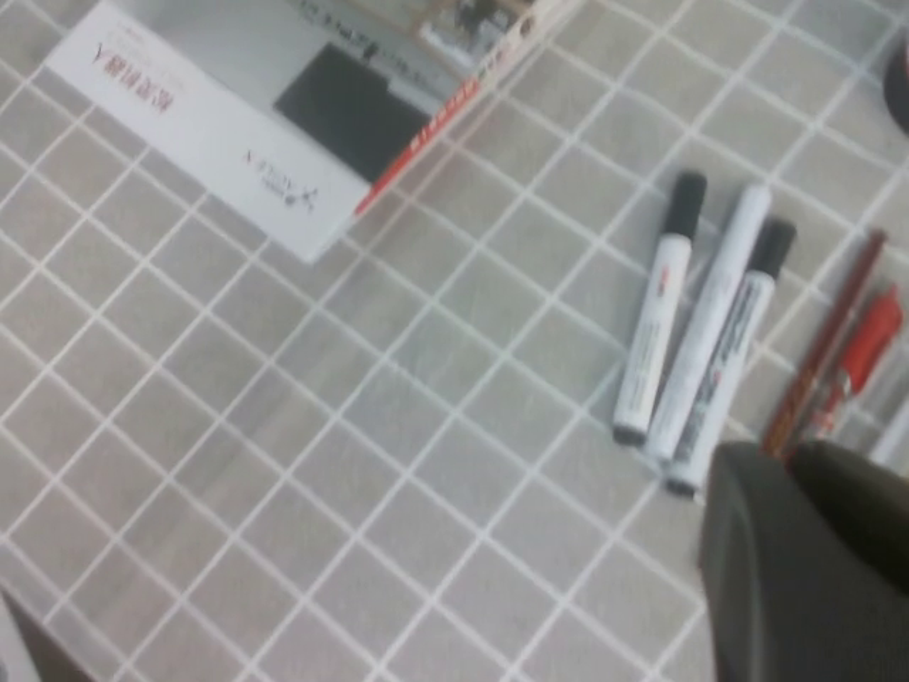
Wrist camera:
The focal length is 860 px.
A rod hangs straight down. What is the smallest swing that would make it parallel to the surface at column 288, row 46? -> 89°.
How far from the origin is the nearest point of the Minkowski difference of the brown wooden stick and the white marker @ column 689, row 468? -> 2 cm.
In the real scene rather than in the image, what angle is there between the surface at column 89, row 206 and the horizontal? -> 0°.
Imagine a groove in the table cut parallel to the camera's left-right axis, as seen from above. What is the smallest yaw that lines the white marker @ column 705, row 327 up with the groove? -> 66°.
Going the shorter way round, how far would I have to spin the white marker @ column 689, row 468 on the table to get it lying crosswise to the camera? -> 66°.
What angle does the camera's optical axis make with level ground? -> 71°.
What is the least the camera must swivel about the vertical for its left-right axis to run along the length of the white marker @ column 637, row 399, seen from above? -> 73°.
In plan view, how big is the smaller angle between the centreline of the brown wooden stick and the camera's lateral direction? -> 60°.
